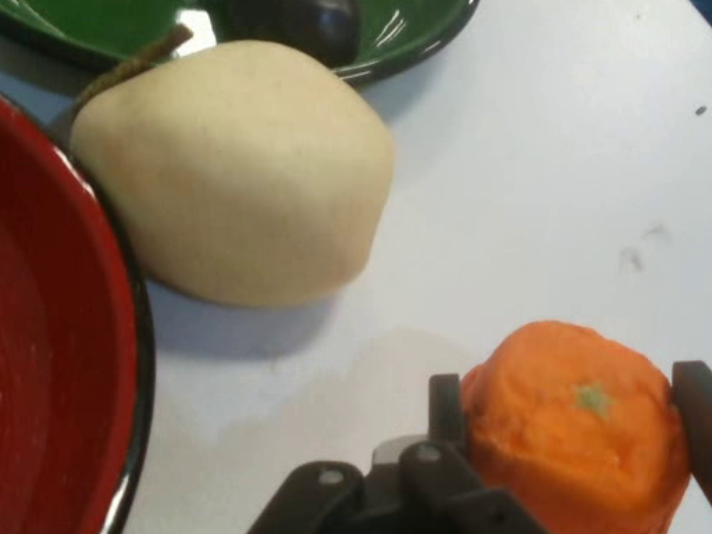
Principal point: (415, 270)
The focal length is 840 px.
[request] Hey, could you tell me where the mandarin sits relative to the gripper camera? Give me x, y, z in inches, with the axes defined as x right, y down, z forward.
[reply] (1.2, 1.2, 6.4)
